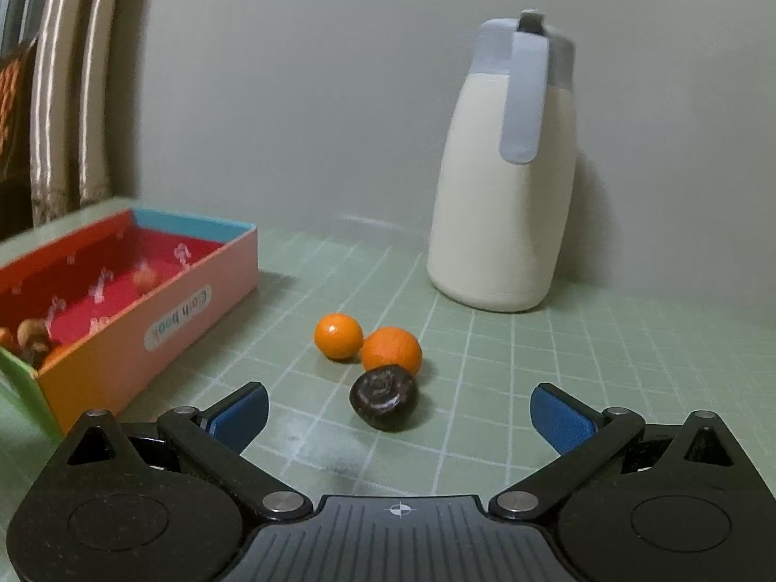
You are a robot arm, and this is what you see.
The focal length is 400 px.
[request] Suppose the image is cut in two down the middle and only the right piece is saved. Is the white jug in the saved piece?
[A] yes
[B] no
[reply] [A] yes
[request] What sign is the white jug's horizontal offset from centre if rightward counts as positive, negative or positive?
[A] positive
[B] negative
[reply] [A] positive
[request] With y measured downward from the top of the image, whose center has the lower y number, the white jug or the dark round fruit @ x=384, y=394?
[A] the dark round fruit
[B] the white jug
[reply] [B] the white jug
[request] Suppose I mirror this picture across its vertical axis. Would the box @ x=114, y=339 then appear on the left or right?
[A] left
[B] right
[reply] [B] right
